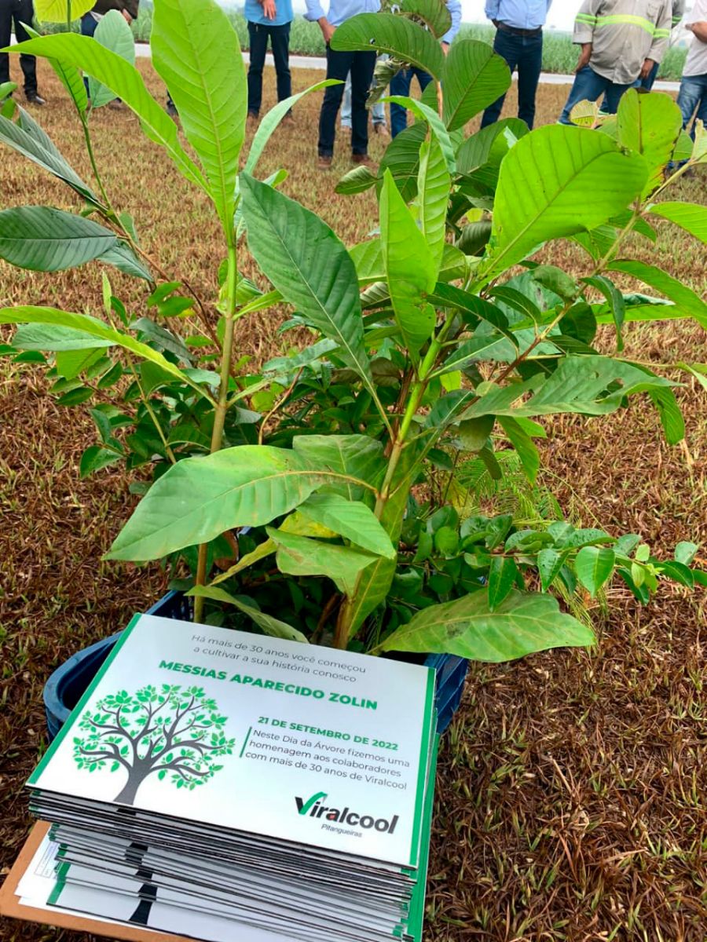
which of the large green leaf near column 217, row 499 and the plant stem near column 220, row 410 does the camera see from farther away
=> the plant stem
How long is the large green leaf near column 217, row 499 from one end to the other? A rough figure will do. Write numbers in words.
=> ten inches
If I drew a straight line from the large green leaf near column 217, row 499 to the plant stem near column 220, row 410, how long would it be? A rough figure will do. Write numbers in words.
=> eleven inches
